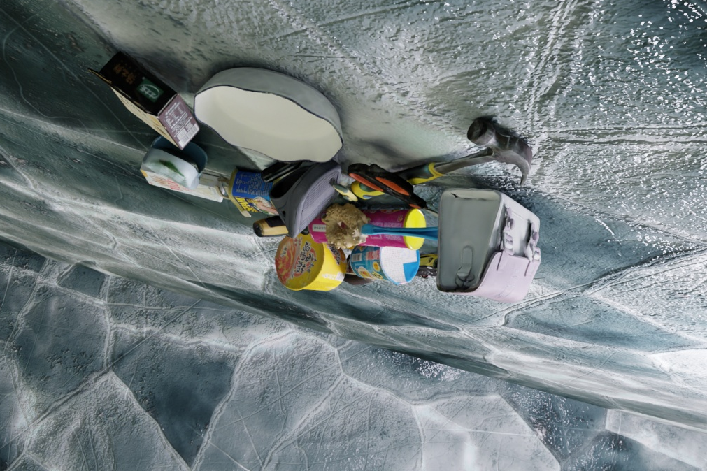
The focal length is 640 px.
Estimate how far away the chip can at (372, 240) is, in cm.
115.8
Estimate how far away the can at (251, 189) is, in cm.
116.2
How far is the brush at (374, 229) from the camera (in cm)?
106.8
